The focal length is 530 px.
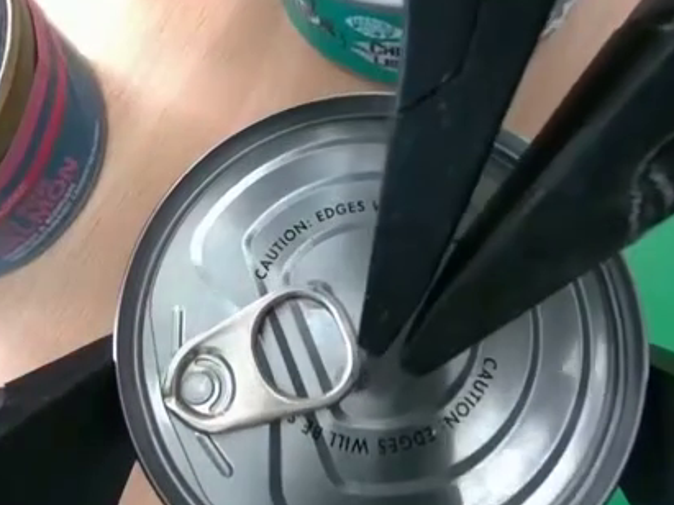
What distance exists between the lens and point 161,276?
81 mm

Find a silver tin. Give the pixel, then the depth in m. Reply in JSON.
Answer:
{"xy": [381, 394], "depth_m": 0.076}

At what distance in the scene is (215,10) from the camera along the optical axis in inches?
5.81

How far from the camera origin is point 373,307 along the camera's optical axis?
7.0 centimetres

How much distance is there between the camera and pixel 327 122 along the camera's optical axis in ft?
0.277

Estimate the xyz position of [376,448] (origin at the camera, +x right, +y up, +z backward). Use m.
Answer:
(0.005, -0.027, -0.075)

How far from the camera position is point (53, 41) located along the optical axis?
12.2cm

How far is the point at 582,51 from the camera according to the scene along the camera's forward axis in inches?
5.68

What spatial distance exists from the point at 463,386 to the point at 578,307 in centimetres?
2.0

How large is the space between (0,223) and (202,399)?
7.5 cm

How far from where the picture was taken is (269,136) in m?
0.084

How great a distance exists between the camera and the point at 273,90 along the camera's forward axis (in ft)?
0.460

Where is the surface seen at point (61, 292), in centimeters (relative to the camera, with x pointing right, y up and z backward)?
(-6.9, -1.0, -13.0)

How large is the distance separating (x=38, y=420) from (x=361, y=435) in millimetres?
43

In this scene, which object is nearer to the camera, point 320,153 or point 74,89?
point 320,153

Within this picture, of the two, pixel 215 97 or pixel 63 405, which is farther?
pixel 215 97

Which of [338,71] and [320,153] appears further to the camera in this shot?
[338,71]
